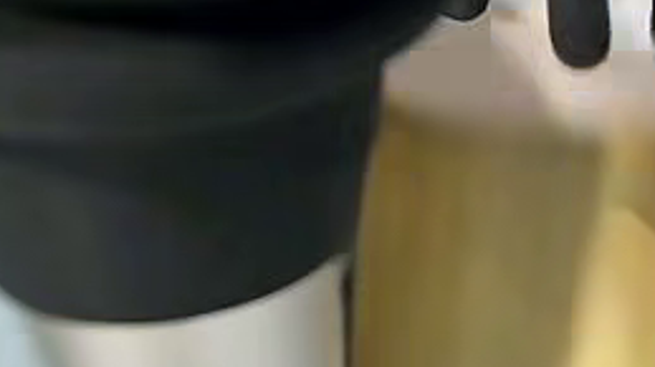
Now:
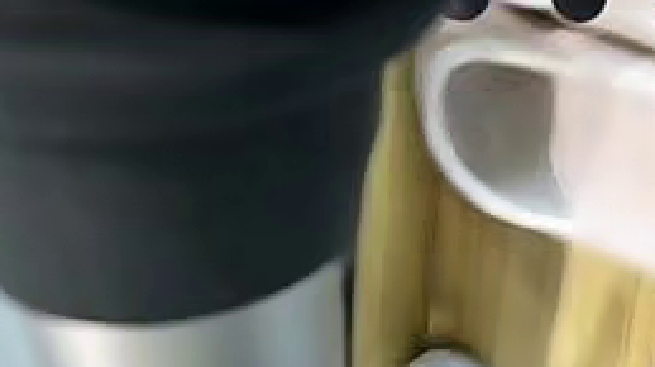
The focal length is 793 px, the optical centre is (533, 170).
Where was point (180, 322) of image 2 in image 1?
on the gripper
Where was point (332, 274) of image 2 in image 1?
on the gripper
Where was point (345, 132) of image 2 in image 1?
on the gripper
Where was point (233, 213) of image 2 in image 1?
on the gripper
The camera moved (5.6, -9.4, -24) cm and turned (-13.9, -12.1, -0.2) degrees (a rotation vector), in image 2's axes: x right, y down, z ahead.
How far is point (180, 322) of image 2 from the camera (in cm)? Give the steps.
In image 1: it moves with the camera, so can't triangulate
Depth ≈ 6.2 cm
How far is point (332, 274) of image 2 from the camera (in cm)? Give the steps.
In image 1: it moves with the camera, so can't triangulate
Depth ≈ 7.0 cm
